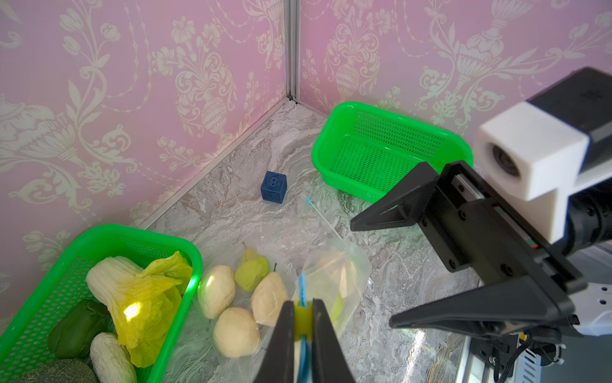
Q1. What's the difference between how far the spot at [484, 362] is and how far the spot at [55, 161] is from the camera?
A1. 2.3 inches

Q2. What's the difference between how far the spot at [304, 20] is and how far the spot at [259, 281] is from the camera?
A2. 7.5 inches

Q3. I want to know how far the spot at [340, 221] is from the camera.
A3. 21.7 inches

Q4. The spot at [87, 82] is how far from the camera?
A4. 13.3 inches

